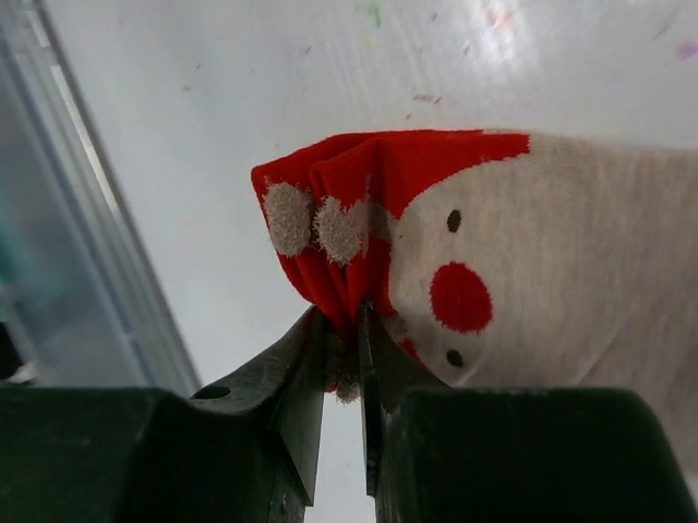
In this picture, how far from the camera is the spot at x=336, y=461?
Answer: The spot at x=336, y=461 appears at a camera distance of 8.5 inches.
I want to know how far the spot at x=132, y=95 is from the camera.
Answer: The camera depth at the spot at x=132, y=95 is 8.9 inches.
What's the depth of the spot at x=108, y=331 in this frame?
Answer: From the viewpoint of this photo, the spot at x=108, y=331 is 14.4 inches away.
